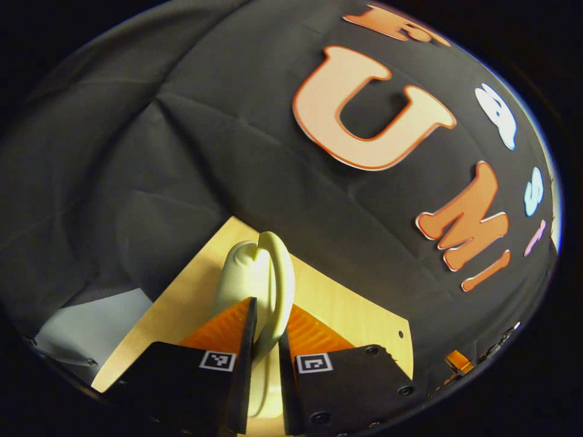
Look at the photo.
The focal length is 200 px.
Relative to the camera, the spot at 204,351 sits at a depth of 0.062m.
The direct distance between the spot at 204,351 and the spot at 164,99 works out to 0.506m.
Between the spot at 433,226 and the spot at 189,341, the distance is 0.469m.
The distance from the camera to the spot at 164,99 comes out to 0.289m.
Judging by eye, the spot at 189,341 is 0.073m from the camera.
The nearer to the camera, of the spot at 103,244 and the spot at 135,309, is the spot at 103,244.
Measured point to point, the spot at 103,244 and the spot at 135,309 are 0.400m apart.
